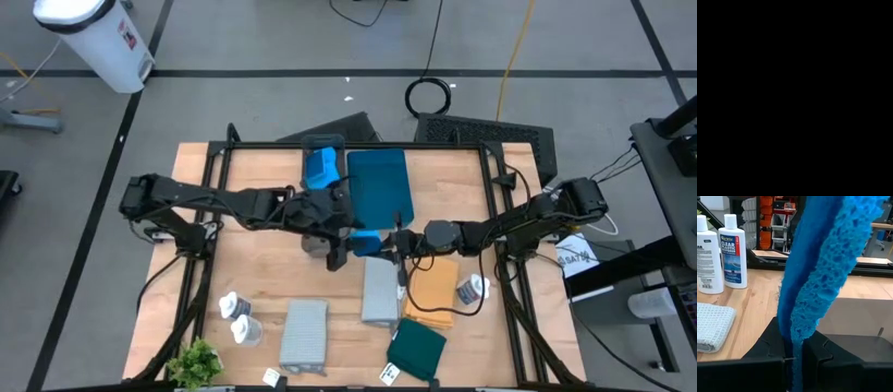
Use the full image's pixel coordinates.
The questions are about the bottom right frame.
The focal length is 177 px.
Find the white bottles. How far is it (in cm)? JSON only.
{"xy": [708, 257], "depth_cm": 39.1}
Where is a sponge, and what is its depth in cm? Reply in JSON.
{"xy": [827, 267], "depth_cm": 6.2}
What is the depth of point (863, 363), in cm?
3.7
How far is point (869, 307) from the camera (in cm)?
30.7
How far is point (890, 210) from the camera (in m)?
1.870
